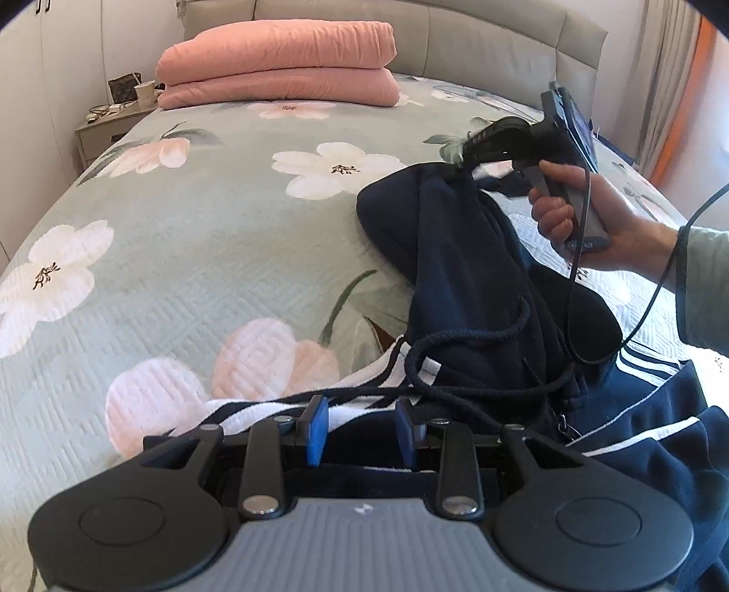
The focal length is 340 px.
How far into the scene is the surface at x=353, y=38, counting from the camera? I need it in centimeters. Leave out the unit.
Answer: 61
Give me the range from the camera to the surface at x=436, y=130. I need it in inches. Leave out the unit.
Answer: 26
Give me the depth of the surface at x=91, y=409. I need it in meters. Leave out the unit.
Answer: 0.19
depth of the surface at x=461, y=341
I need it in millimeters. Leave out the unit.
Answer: 222
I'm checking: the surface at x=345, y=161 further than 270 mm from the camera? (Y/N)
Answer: Y.
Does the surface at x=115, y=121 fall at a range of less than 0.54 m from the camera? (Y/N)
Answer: N.
